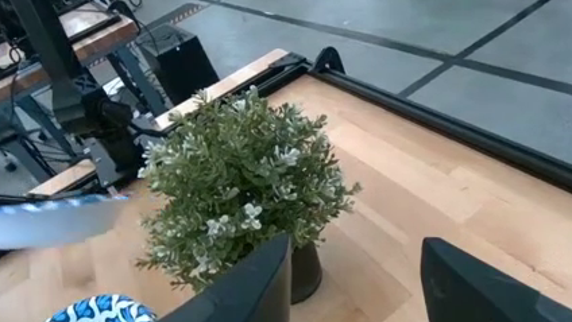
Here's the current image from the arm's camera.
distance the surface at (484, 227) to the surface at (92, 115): 0.600m
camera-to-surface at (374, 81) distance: 2.360m
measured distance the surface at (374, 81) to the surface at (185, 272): 2.153m
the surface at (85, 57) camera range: 1.750m
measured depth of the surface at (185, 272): 0.346m
